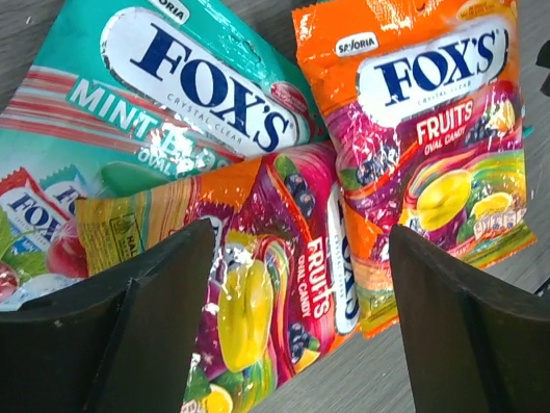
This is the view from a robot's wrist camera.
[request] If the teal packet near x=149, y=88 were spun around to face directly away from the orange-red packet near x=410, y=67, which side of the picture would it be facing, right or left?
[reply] Left.
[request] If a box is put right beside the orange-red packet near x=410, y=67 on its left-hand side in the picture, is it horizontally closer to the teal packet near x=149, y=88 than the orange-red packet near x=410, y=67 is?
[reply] Yes.
